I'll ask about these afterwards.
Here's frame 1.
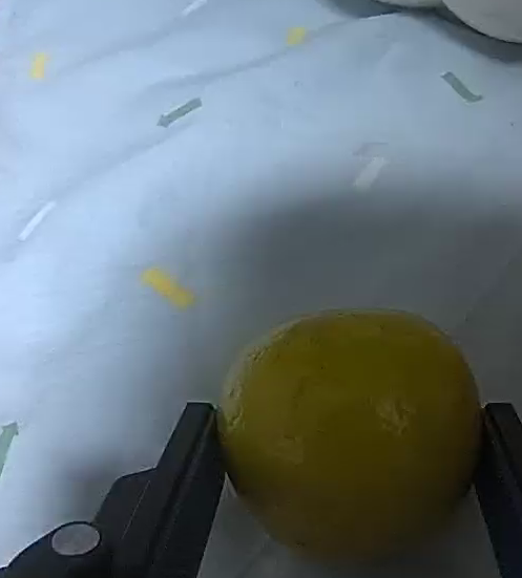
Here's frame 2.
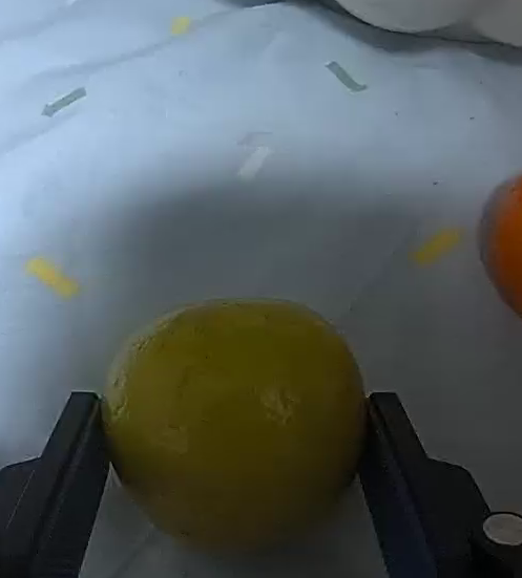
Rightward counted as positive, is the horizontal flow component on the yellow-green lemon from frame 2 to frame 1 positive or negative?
positive
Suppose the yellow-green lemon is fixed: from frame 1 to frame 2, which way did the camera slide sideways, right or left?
right
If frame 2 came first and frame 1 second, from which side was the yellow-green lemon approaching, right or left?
left
